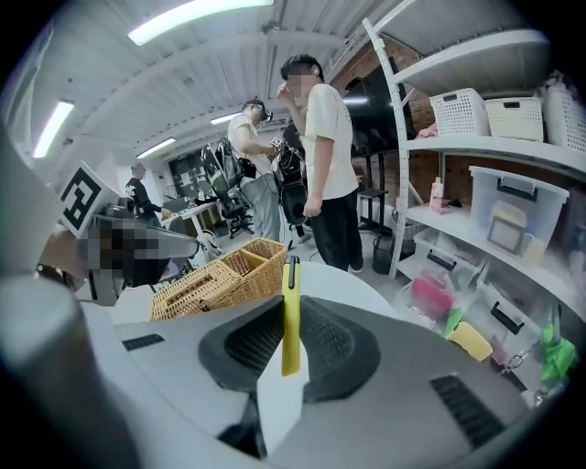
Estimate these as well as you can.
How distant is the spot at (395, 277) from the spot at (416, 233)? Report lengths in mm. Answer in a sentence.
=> The distance separating the spot at (416, 233) and the spot at (395, 277) is roughly 430 millimeters.
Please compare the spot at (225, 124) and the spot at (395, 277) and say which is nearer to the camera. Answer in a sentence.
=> Comparing how far the spot at (225, 124) and the spot at (395, 277) are from the camera, the nearer is the spot at (395, 277).
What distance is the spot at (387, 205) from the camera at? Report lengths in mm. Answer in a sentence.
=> The z-distance from the camera to the spot at (387, 205) is 1626 millimeters.
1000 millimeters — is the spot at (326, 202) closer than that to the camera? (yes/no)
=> yes
